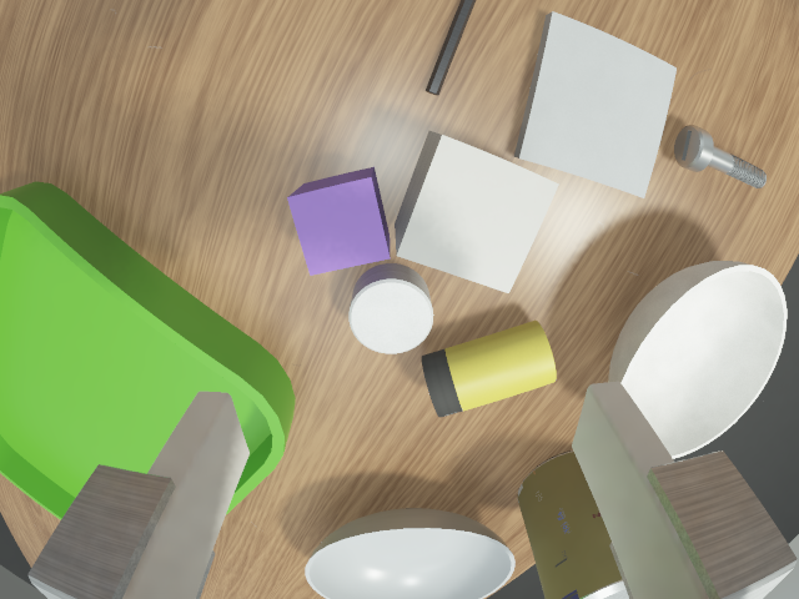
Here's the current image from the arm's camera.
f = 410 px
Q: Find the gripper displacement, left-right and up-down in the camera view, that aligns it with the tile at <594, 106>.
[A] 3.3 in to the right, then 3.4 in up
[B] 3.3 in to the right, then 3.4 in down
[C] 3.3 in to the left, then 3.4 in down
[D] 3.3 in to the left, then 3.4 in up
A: [A] 3.3 in to the right, then 3.4 in up
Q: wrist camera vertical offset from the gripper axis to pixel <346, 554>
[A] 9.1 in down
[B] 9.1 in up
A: [A] 9.1 in down
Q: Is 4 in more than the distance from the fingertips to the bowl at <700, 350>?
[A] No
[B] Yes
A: [A] No
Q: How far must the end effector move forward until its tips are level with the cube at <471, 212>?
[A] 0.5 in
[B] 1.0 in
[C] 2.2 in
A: [C] 2.2 in
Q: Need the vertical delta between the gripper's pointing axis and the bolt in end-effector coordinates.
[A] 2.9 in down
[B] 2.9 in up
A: [B] 2.9 in up
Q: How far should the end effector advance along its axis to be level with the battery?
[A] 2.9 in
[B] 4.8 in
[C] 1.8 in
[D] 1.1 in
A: [A] 2.9 in
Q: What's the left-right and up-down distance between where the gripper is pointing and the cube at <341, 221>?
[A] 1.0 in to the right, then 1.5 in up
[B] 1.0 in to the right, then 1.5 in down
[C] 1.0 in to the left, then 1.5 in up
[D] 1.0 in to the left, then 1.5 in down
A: [C] 1.0 in to the left, then 1.5 in up
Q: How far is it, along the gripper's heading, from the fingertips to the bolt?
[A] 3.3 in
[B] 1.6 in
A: [A] 3.3 in
